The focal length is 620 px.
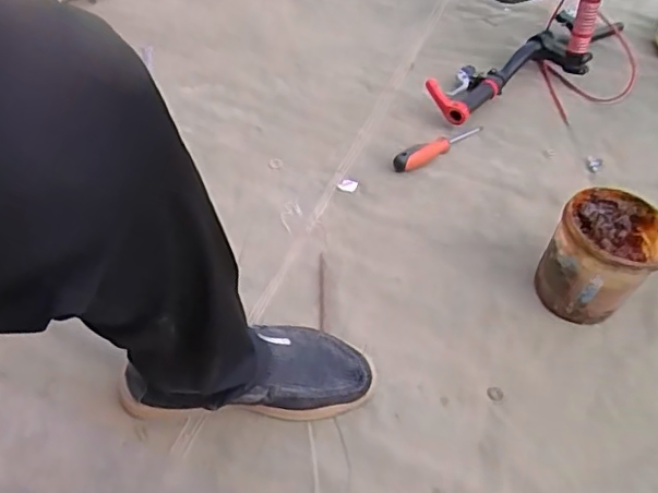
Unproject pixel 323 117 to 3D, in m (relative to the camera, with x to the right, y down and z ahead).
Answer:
(-0.010, -0.220, 1.046)

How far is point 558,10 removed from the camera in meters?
1.158

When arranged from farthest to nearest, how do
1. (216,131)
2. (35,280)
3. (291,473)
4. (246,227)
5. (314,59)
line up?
1. (314,59)
2. (216,131)
3. (246,227)
4. (291,473)
5. (35,280)

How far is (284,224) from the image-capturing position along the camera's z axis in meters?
0.858

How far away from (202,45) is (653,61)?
0.821 meters

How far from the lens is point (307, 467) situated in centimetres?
64.0

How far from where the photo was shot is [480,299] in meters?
0.805

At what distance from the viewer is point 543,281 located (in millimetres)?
776

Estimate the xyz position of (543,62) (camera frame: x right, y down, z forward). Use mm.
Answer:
(373, -320, 1082)

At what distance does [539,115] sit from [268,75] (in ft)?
1.535

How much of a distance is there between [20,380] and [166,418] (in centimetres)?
17.6

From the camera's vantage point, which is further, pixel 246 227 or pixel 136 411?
pixel 246 227

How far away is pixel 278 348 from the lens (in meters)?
0.655

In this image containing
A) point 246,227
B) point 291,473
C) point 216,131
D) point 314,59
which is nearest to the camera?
point 291,473

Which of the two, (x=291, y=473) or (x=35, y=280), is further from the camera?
(x=291, y=473)

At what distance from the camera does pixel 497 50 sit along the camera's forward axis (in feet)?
3.806

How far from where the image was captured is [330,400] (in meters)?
0.663

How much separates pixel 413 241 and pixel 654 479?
0.389 m

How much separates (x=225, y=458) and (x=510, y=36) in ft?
3.186

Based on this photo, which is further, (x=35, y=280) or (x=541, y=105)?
(x=541, y=105)

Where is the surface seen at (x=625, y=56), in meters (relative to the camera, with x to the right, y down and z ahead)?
(0.527, -0.338, 1.111)

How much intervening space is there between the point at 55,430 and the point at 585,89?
96.2 centimetres

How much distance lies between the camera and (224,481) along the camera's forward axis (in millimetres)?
624
